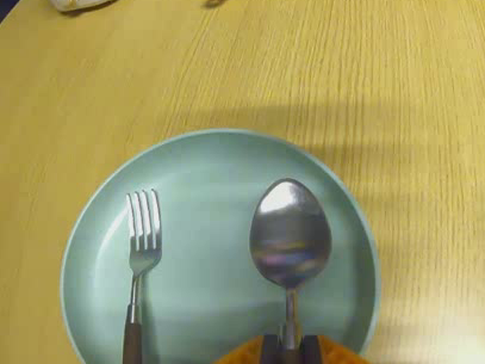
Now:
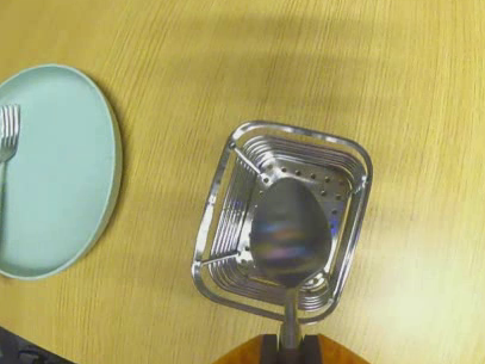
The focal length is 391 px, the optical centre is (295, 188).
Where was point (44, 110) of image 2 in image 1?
[209, 190]
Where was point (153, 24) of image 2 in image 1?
[340, 80]
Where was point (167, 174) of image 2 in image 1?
[430, 262]
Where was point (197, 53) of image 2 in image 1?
[416, 111]
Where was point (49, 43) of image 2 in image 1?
[184, 106]
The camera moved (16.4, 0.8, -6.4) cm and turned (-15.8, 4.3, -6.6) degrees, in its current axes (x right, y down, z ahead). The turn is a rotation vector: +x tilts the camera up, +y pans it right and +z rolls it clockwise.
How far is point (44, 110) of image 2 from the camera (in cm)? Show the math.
Same point in image 1: (209, 190)
Lens distortion: too large to triangulate
Depth ≈ 30.9 cm
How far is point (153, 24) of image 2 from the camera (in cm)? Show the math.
Same point in image 1: (340, 80)
Lens distortion: too large to triangulate
Depth ≈ 32.2 cm
